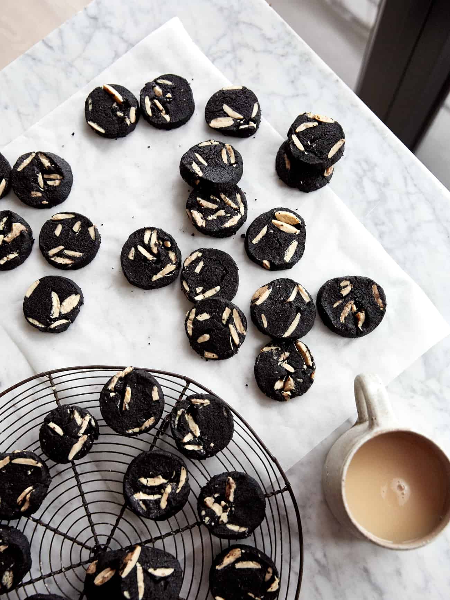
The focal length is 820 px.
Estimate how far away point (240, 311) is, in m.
0.559
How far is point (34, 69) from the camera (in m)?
0.601
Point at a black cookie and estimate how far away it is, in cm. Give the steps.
Pixel: (351, 305)
Opposite edges: (317, 302), (385, 309)
Size in pixels = √((385 − 317)² + (309 − 302)²) = 68 px
Physical size ≈ 4.7 cm
Depth = focal length × physical size / size in pixels = 820 × 4.7 / 68 = 56.7 cm
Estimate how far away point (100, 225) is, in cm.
57.9
